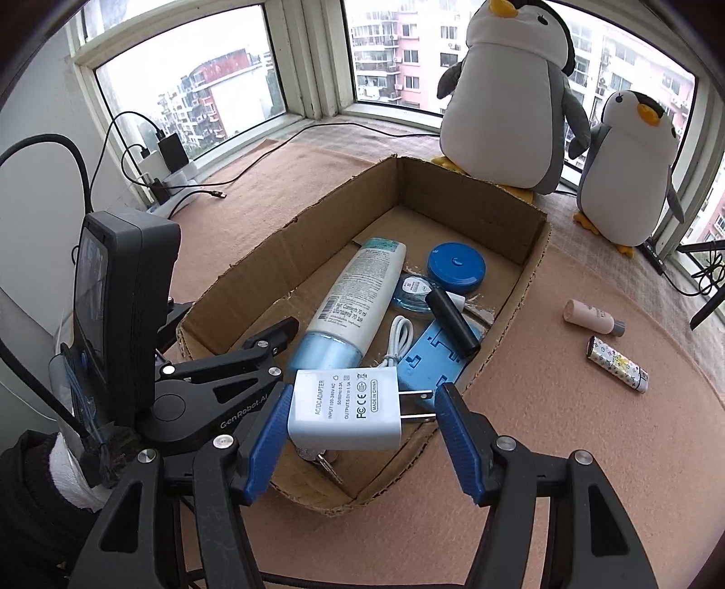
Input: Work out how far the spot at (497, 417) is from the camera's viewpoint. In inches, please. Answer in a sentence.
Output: Relative to the camera, the spot at (497, 417) sits at a depth of 6.8in.
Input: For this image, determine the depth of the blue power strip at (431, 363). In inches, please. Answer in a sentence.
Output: From the lens, the blue power strip at (431, 363) is about 7.0in away.
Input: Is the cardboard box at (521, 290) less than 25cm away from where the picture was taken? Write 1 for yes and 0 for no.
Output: 1
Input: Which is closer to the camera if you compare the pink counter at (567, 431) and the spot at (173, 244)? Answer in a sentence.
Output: Of the two, the pink counter at (567, 431) and the spot at (173, 244), the one nearest the camera is the spot at (173, 244).
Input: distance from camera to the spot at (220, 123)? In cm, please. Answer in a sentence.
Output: Looking through the camera, the spot at (220, 123) is about 41.9cm away.
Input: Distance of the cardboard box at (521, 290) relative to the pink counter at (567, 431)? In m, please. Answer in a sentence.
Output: In the real scene, the pink counter at (567, 431) and the cardboard box at (521, 290) are separated by 0.116m, point to point.
